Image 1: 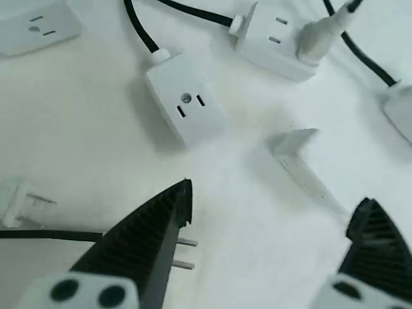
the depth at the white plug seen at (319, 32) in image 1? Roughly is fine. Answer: Approximately 15cm.
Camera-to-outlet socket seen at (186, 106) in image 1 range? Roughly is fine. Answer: Approximately 16cm.
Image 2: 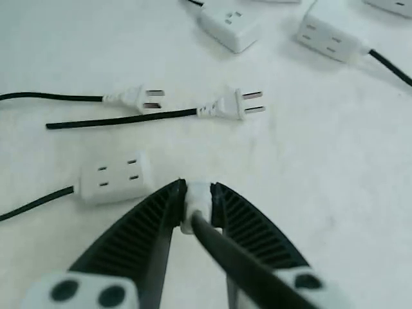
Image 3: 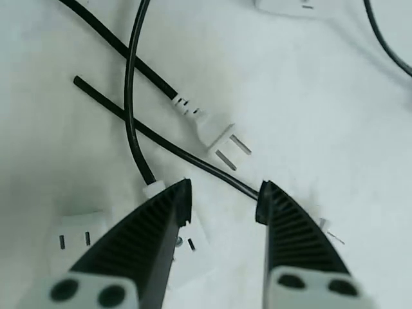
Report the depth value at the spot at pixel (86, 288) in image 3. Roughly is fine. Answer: Its depth is about 7cm.
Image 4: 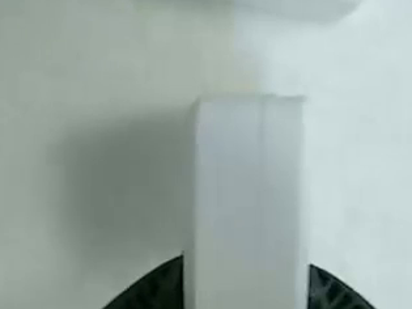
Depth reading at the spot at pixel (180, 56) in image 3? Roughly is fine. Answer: Its depth is about 17cm.
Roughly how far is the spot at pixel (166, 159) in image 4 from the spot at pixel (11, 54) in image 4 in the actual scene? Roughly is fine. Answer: The distance is about 4cm.
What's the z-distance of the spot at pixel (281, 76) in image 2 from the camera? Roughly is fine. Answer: Roughly 23cm.
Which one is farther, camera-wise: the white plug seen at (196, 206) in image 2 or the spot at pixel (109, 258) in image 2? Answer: The white plug seen at (196, 206) in image 2 is more distant.
